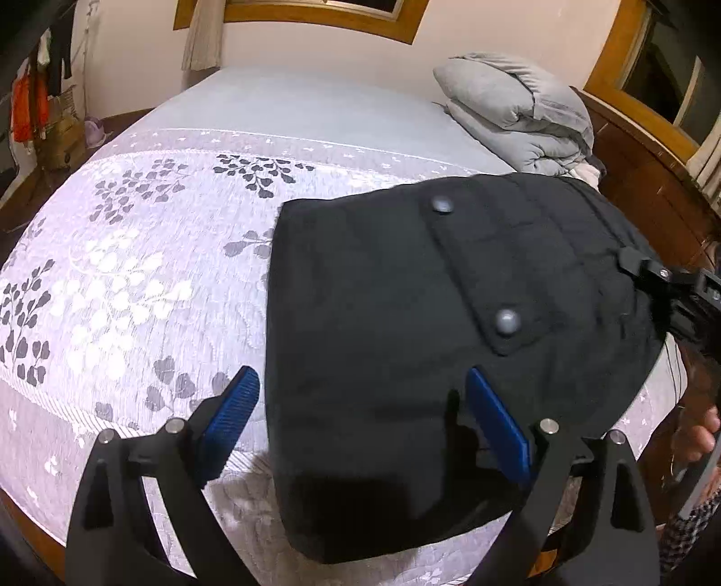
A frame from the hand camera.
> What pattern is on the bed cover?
It has a pattern of leafy sprigs in grey, black and white.
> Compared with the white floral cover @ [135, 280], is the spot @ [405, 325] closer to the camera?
yes
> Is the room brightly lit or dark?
Bright
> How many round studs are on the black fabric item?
There are two round studs on it.
